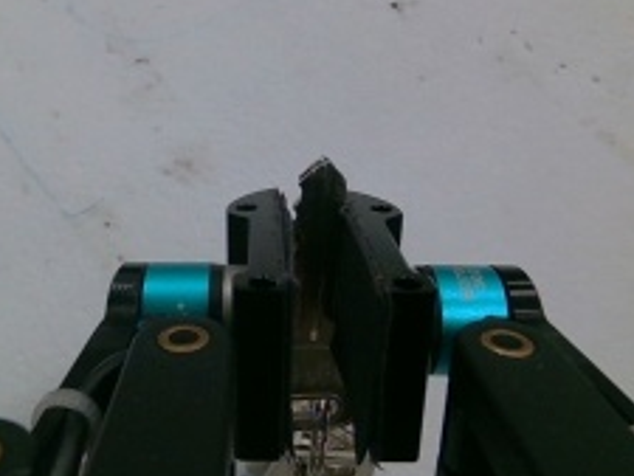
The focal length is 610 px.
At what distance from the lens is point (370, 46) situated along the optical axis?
25.3 centimetres

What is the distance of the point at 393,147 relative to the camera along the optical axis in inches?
8.91

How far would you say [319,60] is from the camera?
244mm

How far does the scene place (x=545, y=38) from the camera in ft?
0.891

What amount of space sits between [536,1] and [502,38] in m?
0.034

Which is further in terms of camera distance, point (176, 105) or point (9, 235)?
point (176, 105)

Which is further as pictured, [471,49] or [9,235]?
[471,49]

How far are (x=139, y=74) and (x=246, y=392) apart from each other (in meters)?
0.176

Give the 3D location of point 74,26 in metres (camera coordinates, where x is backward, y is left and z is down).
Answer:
(-0.234, 0.098, -0.086)

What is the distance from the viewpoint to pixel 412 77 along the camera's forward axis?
0.247 metres

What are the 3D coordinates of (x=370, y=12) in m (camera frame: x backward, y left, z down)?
(-0.264, -0.023, -0.098)

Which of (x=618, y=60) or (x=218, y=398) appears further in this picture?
(x=618, y=60)

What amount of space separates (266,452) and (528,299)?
4.1cm

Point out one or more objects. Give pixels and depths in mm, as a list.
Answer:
- keys (322, 429): 99 mm

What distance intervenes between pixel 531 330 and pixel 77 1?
0.770 ft

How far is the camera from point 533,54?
0.265 m

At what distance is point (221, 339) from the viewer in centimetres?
7.1

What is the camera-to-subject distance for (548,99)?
0.827 feet
